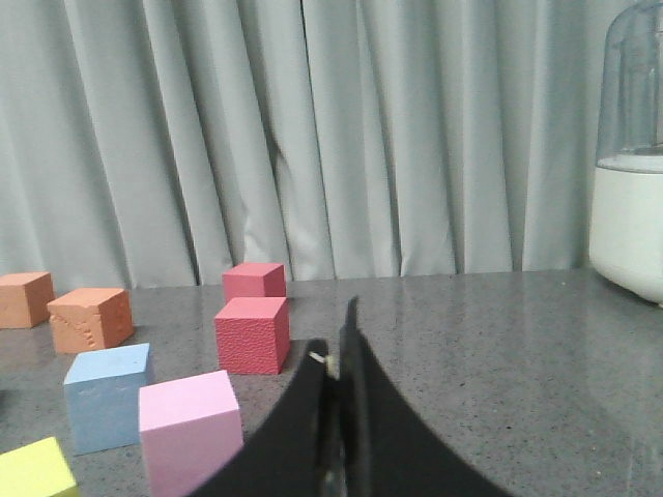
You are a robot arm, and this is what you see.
If a level laser beam moves upward across the image from its bottom, which of the pink cube located at (252, 323) or the yellow cube located at (35, 470) does it cross first?

the yellow cube

If the pink cube located at (252, 323) and the yellow cube located at (35, 470) are sorted by x with reverse=True, which ends up last, the yellow cube located at (35, 470) or the pink cube located at (252, 323)?

the yellow cube

Scanning the picture left to right like English text, which would you reach first, the yellow cube located at (35, 470) or the pink cube located at (252, 323)?

the yellow cube

To stretch a string straight from the camera to one object, which needs the shorter string, the yellow cube located at (35, 470) or the pink cube located at (252, 323)?

the yellow cube

